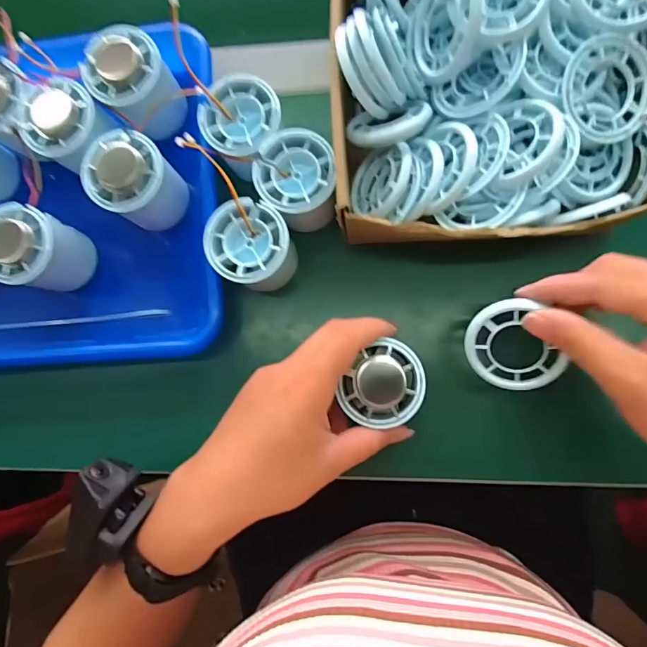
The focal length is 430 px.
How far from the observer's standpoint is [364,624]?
0.210 metres

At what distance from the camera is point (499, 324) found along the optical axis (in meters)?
0.250

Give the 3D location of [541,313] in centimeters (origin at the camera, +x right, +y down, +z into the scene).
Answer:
(11.7, -0.5, 22.8)

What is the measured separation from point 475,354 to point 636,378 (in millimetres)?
83

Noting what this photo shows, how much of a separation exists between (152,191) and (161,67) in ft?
0.286

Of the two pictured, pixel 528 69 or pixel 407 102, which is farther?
pixel 407 102

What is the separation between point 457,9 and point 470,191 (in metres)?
0.103

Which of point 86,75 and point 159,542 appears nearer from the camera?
point 159,542

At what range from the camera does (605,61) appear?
24.9 centimetres

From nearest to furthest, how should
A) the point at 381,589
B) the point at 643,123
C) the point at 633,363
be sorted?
the point at 633,363
the point at 381,589
the point at 643,123

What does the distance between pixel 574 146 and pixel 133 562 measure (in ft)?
1.139

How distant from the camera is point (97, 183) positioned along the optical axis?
0.950 ft

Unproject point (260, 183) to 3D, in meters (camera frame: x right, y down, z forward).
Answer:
(-0.041, -0.093, 0.284)

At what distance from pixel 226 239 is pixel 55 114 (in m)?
0.147

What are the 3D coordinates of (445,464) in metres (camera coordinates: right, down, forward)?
(0.102, 0.118, 0.354)

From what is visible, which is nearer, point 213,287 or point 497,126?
point 497,126

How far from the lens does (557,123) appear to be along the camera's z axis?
0.241 metres

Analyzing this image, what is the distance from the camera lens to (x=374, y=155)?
0.301 m

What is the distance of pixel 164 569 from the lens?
9.50 inches

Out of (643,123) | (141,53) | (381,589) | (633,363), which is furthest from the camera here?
(141,53)

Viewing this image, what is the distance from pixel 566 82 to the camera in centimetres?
24.4

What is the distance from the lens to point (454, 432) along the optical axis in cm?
35.5

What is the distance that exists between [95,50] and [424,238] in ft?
0.845
